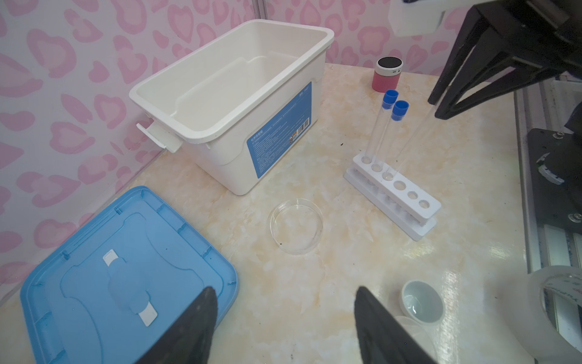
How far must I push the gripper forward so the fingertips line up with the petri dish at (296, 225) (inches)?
8.8 in.
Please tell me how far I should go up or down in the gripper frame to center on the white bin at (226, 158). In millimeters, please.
Down 22 mm.
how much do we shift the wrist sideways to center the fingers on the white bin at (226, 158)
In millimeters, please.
Left 82 mm.
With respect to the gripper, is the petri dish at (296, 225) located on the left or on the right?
Right.
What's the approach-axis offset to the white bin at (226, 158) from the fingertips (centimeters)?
23.1 cm.
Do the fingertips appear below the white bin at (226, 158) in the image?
Yes.
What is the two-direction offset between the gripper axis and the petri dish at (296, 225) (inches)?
Right 1.0 in, down 5.3 in.
